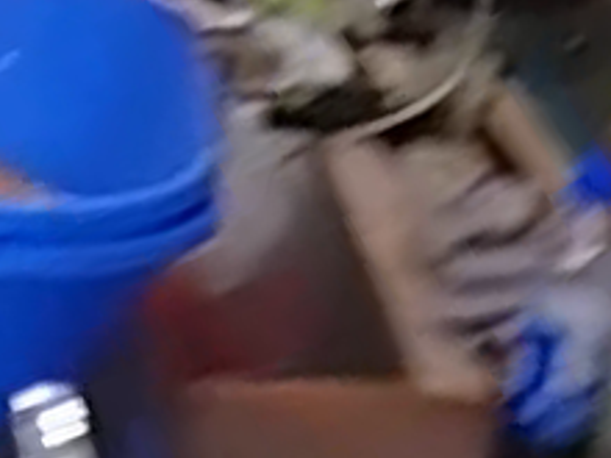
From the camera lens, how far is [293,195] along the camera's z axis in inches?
79.46

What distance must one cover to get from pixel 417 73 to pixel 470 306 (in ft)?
2.046

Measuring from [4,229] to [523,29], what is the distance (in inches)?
58.14

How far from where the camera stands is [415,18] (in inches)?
90.03

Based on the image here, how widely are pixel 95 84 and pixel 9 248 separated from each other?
1.665 ft

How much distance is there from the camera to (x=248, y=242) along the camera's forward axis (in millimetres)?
2105

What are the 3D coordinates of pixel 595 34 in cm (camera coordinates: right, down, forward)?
(34.6, -23.4, 231.6)

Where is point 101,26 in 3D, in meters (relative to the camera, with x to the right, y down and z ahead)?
(-0.158, -0.157, 1.446)

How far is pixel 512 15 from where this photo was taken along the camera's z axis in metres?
2.381

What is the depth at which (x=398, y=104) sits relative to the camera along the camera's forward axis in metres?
1.938

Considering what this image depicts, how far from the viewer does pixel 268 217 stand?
2.053 metres

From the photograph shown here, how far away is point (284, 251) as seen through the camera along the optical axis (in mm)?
2087

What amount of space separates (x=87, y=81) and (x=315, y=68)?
595mm

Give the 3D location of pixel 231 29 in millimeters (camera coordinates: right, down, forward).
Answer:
(-89, -241, 2265)

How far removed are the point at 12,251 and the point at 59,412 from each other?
0.188m

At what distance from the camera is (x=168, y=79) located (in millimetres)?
1461

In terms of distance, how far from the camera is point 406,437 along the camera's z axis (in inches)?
48.82
